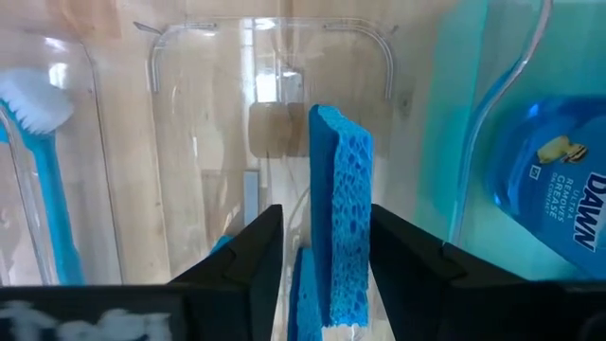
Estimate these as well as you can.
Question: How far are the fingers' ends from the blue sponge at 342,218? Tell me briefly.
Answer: From the end effector fingertips to the blue sponge at 342,218 it is 22 millimetres.

